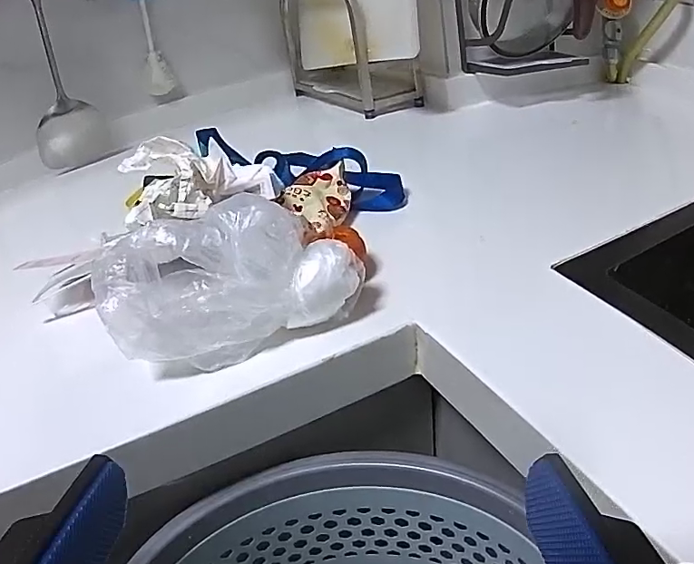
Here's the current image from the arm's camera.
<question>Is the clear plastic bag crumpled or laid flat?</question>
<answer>The clear plastic bag is crumpled.</answer>
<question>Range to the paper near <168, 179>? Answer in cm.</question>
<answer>32.3cm.</answer>
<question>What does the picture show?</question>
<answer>A gripper faces a white kitchen counter with a pile of crumpled plastic and other bags, with a dark sink to the right and a grey perforated basket below.</answer>
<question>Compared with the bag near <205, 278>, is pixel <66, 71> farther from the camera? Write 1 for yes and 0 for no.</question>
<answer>1</answer>
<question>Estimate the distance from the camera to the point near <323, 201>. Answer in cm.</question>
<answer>38.3cm.</answer>
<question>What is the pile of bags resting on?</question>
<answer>The pile of bags is resting on the white countertop.</answer>
